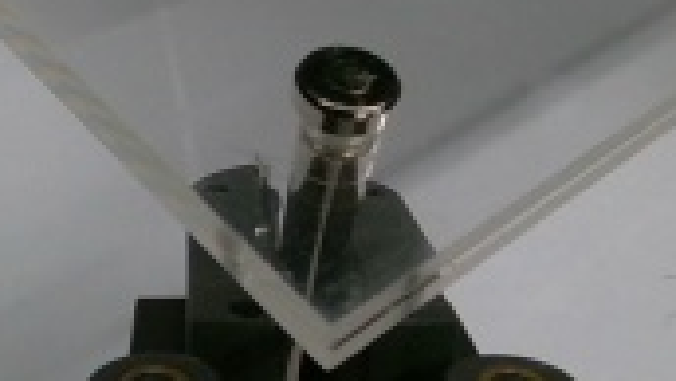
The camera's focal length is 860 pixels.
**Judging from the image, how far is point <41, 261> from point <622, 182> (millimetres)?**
130 millimetres

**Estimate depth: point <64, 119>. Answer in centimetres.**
16.2 centimetres

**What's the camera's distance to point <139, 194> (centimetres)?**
15.8 centimetres

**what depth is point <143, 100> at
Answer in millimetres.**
141 millimetres

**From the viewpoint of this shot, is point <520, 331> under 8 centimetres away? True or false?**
False

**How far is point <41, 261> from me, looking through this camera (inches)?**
5.7 inches

